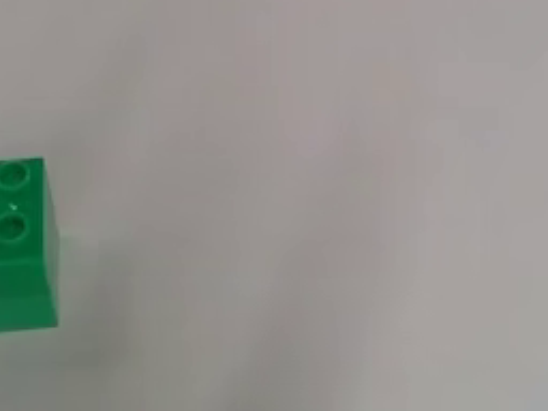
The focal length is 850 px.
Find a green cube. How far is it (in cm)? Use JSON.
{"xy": [9, 255], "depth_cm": 19.8}
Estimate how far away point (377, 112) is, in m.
0.280
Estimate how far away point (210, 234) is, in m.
0.251
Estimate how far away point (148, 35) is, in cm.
30.5
